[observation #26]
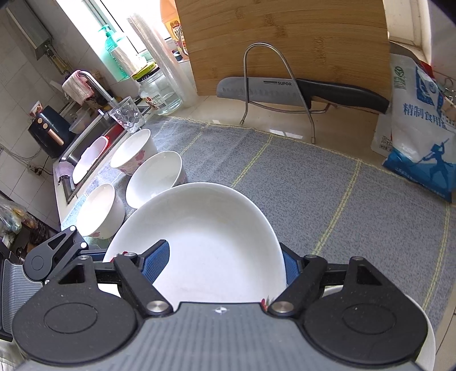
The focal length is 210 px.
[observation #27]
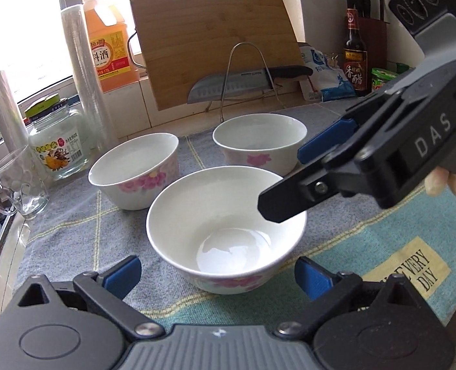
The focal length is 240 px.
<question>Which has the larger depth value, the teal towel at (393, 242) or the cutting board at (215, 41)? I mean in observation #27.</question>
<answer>Of the teal towel at (393, 242) and the cutting board at (215, 41), the one farther from the camera is the cutting board.</answer>
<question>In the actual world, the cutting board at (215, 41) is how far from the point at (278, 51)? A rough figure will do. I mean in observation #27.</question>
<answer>The actual distance between the cutting board at (215, 41) and the point at (278, 51) is close to 148 mm.</answer>
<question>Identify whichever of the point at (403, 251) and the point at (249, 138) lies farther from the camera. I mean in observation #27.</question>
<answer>As for the point at (403, 251) and the point at (249, 138), the farther away is the point at (249, 138).</answer>
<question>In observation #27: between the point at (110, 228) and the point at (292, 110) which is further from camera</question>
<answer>Of the pair the point at (110, 228) and the point at (292, 110), the one farther out is the point at (292, 110).</answer>
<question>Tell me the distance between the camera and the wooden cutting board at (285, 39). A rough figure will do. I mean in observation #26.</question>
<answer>In camera coordinates, the wooden cutting board at (285, 39) has a depth of 228 mm.</answer>
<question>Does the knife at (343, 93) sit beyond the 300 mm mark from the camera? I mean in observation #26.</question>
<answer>no</answer>
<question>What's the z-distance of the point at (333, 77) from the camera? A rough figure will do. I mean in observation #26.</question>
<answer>Relative to the camera, the point at (333, 77) sits at a depth of 220 mm.</answer>
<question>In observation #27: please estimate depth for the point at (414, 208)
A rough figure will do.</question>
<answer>The estimated depth of the point at (414, 208) from the camera is 209 mm.</answer>
